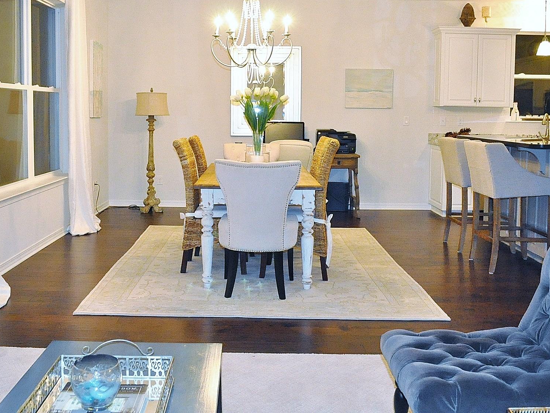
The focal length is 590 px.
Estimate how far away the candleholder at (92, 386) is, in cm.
165.4
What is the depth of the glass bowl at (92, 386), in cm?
165.4
